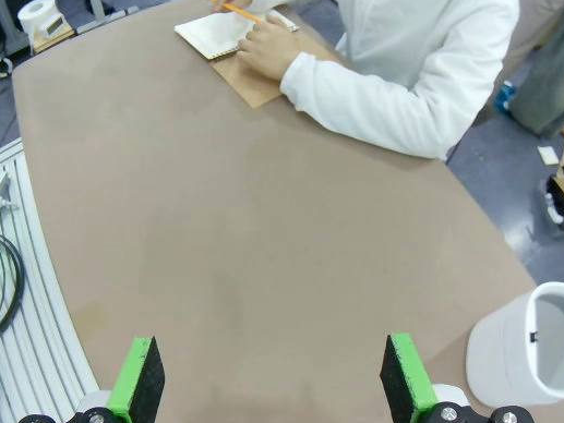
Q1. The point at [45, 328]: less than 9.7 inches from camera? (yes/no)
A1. No

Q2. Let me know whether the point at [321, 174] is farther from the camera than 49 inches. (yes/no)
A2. No

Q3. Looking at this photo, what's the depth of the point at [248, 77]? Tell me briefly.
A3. The distance between the lens and the point at [248, 77] is 26.2 inches.

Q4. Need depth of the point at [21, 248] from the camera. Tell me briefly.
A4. The point at [21, 248] has a depth from the camera of 25.1 inches.

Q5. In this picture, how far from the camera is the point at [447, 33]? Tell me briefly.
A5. The point at [447, 33] sits 22.4 inches from the camera.

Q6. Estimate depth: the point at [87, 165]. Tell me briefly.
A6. The point at [87, 165] is at a depth of 22.0 inches.

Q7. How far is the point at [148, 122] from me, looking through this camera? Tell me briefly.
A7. In camera coordinates, the point at [148, 122] has a depth of 23.8 inches.

